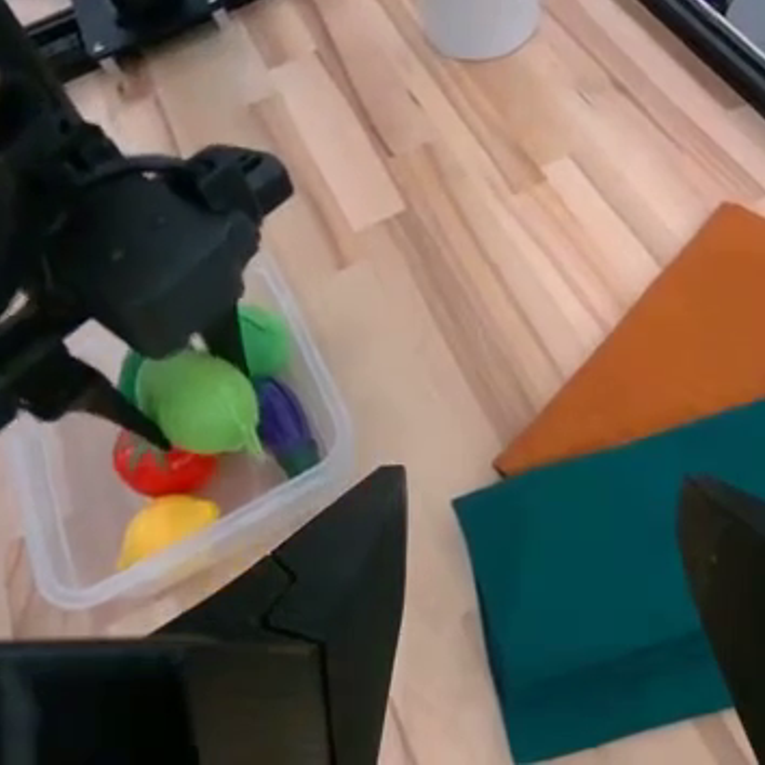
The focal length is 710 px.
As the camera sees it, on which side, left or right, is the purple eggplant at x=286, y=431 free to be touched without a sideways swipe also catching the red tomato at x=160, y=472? right
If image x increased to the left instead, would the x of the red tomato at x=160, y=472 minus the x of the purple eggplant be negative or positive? positive
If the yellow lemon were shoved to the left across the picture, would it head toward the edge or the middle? the edge
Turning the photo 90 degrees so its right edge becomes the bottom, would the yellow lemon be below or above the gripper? above
